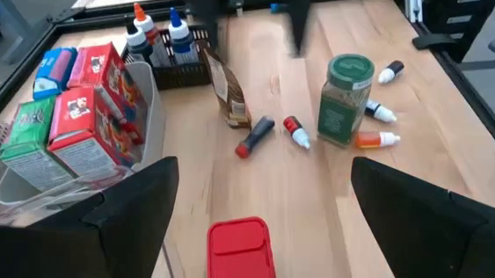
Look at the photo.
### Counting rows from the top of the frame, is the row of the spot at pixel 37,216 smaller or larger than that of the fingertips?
larger

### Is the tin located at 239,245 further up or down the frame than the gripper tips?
down

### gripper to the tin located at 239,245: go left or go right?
left

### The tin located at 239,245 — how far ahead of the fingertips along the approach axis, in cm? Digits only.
7.3

